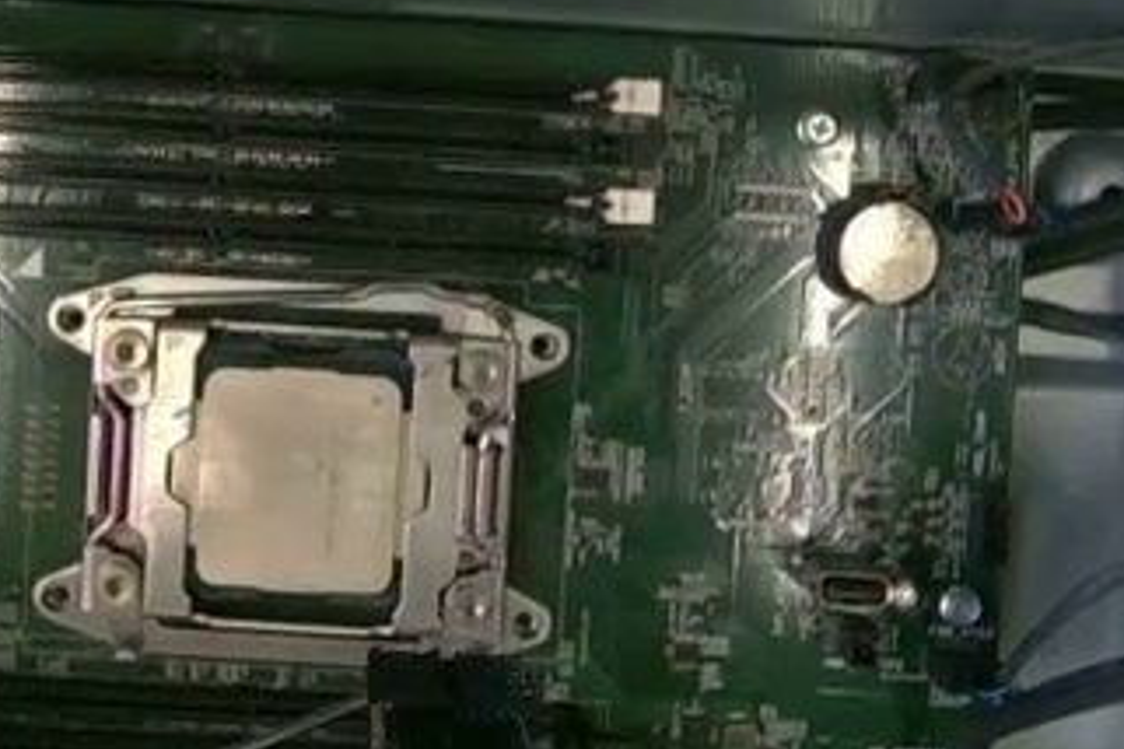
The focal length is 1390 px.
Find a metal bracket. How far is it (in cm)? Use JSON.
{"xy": [106, 502], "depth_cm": 27.5}
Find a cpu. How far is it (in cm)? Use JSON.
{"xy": [302, 488], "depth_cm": 27.1}
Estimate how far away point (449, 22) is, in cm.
27.8
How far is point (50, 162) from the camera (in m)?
0.276
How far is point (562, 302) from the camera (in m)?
0.280
